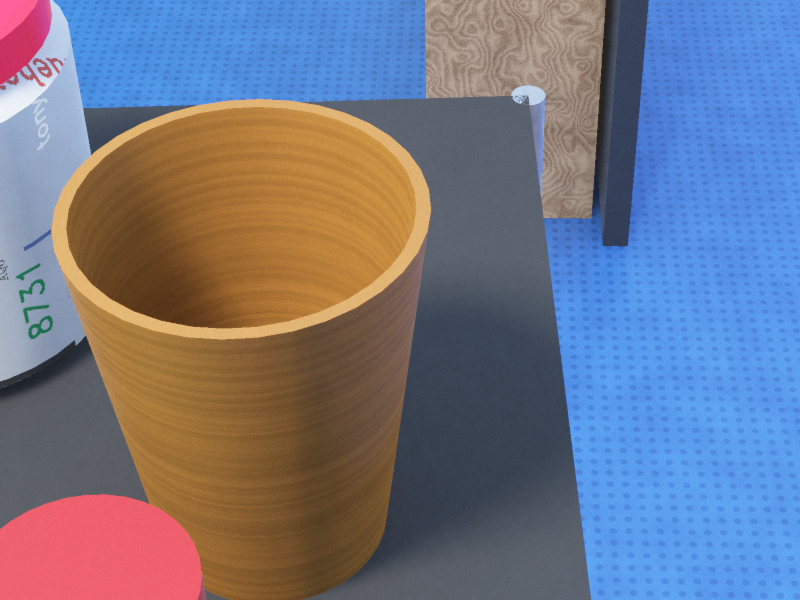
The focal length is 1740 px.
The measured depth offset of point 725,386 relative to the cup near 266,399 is 2.01 metres.
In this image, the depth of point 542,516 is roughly 0.42 metres.
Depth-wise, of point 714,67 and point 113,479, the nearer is point 113,479.
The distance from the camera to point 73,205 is 0.37 metres.
